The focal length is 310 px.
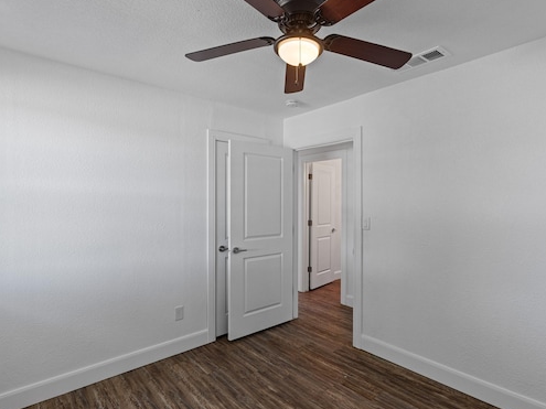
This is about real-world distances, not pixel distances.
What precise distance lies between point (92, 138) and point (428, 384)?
3273mm

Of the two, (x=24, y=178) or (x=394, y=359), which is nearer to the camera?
(x=24, y=178)

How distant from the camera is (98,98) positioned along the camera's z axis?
2533 mm

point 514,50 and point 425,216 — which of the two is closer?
point 514,50

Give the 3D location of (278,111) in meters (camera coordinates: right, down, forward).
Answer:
(0.07, -1.04, 3.51)

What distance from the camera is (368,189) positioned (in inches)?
114

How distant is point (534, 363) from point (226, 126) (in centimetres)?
314

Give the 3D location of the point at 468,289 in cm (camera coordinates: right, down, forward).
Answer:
(145, 63, 225)

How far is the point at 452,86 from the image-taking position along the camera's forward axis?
92.4 inches

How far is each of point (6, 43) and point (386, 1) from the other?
7.80 feet

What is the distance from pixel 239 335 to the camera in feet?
10.4

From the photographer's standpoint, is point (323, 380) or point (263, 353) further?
point (263, 353)

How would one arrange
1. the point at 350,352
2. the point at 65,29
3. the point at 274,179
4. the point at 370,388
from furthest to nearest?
the point at 274,179 → the point at 350,352 → the point at 370,388 → the point at 65,29

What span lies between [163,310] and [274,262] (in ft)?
4.06

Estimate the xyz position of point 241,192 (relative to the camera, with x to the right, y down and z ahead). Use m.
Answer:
(-0.32, -0.12, 3.20)

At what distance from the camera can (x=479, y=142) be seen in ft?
7.26

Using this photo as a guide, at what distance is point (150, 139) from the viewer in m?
2.79

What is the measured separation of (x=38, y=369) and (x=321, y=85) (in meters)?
3.09

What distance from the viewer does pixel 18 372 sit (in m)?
2.16

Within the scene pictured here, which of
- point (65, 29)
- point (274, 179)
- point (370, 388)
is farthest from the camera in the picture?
point (274, 179)

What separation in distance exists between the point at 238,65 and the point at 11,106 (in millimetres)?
1587

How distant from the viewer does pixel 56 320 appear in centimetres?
232

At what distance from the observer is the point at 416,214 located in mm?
2555
